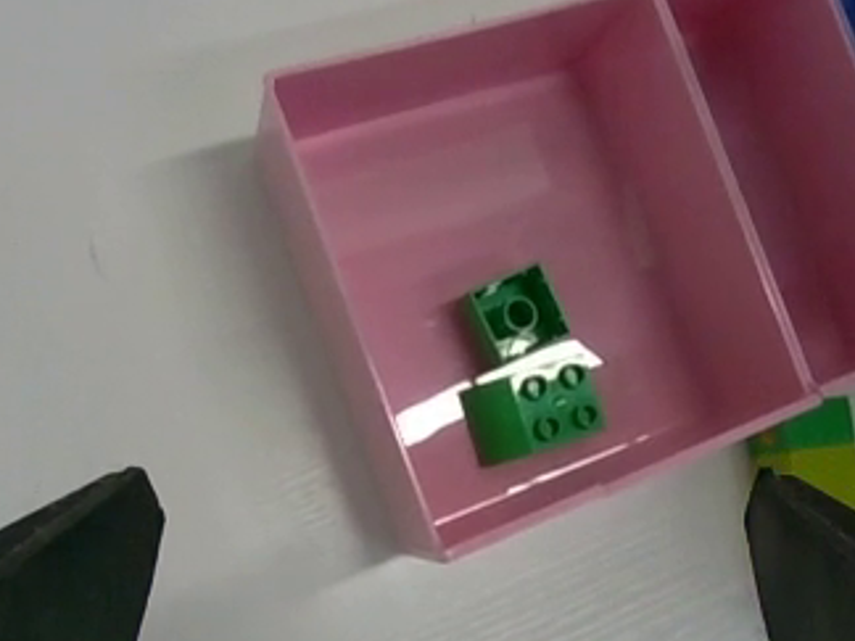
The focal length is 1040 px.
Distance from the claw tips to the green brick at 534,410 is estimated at 244 mm.
